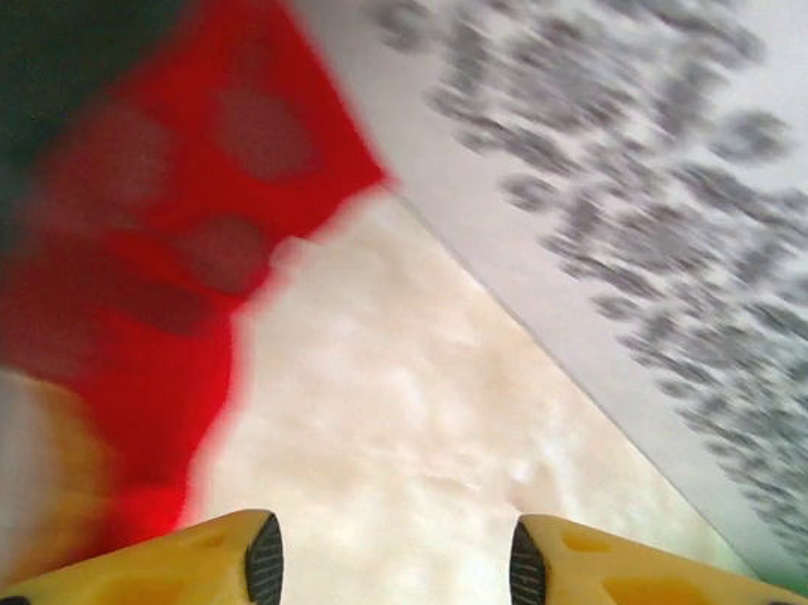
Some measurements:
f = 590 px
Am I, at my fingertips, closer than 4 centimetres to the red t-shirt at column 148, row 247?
No.

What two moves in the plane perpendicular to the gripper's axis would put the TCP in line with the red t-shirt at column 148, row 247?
Left by 4.3 centimetres, then up by 4.0 centimetres.

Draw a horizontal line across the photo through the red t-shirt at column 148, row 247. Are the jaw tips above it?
No.

